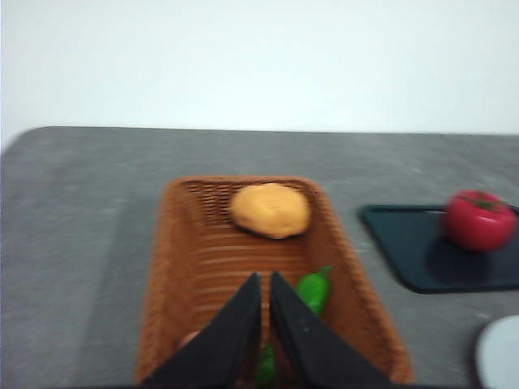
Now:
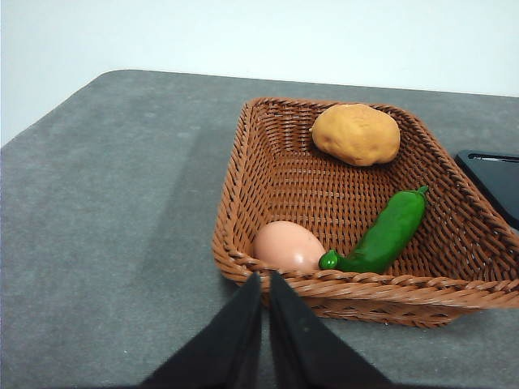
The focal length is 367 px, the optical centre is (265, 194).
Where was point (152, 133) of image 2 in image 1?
[76, 212]
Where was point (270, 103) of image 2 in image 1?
[189, 183]
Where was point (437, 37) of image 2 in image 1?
[343, 87]
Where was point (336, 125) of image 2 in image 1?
[251, 207]
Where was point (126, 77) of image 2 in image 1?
[44, 137]
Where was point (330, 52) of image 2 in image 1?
[249, 102]
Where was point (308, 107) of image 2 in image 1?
[226, 184]
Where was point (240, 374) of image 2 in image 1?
on the gripper
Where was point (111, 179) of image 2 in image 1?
[36, 279]
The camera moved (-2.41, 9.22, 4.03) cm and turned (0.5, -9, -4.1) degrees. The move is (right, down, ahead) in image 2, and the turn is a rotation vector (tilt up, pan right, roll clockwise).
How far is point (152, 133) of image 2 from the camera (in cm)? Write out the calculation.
In image 1: (76, 212)
Lens distortion: small
Corrected for the turn = (76, 212) rotated by (-0.5, 9, 4.1) degrees = (143, 203)
Disparity in y = 203 - 133 = 70 px
Pixels from centre = 203 - 194 = 9 px
Depth = (focal length × move down - pixels from centre × move ahead) / disparity = (367 × 9.22 - 9 × 4.03) / 70 = (3383.74 - 36.27) / 70 = 3347.47 / 70 = 47.8 cm
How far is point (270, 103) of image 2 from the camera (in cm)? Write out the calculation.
In image 1: (189, 183)
Lens distortion: small
Corrected for the turn = (189, 183) rotated by (-0.5, 9, 4.1) degrees = (249, 183)
Disparity in y = 183 - 103 = 80 px
Pixels from centre = 183 - 194 = -11 px
Depth = (focal length × move down - pixels from centre × move ahead) / disparity = (367 × 9.22 - (-11) × 4.03) / 80 = (3383.74 - (-44.33)) / 80 = 3428.07 / 80 = 42.9 cm
